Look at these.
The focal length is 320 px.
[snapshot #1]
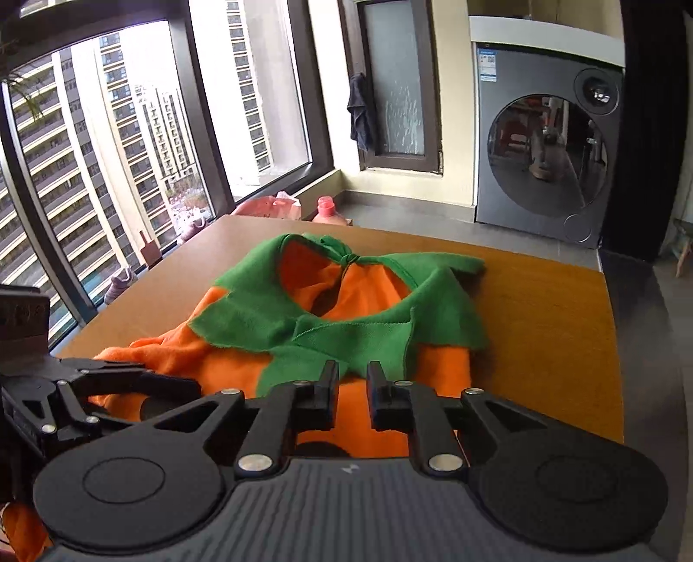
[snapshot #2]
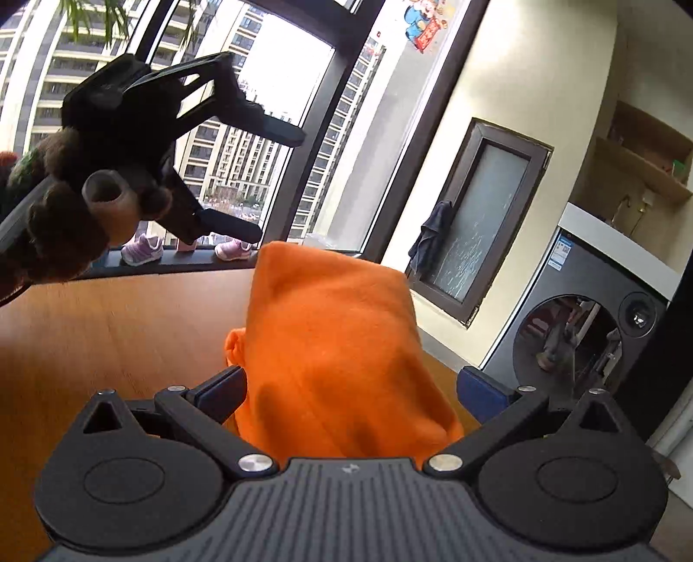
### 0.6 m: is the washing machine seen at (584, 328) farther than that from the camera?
yes

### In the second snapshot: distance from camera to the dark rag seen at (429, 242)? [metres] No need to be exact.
1.59

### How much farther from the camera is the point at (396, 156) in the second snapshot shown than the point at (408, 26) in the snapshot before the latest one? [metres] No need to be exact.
0.60

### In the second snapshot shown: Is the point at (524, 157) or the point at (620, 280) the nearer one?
point at (620, 280)

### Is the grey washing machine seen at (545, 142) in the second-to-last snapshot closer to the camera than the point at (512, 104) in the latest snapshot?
yes

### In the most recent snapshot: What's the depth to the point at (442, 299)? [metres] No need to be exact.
1.64

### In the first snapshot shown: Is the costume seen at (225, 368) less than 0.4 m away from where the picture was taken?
yes

